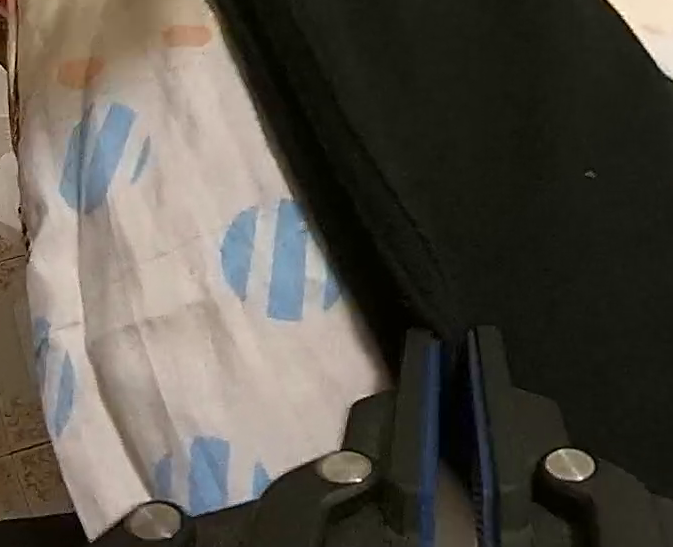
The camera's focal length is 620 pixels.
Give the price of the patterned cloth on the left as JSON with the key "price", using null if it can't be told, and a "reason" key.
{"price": null, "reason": "The price can't be told from the photo."}

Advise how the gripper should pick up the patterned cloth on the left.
Pinch a loose fold or edge of the cloth gently and lift it slowly so it doesn't snag or slip.

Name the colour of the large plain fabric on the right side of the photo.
The large plain fabric on the right is black.

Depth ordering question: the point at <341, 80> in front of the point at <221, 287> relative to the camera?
no

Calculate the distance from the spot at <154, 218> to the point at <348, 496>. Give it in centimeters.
Looks like 7.3 centimeters.

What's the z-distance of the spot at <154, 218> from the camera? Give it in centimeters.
I'd say 12.1 centimeters.

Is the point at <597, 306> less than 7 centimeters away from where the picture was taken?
no

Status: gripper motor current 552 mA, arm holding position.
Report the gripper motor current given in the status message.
The gripper motor current is 552 mA.

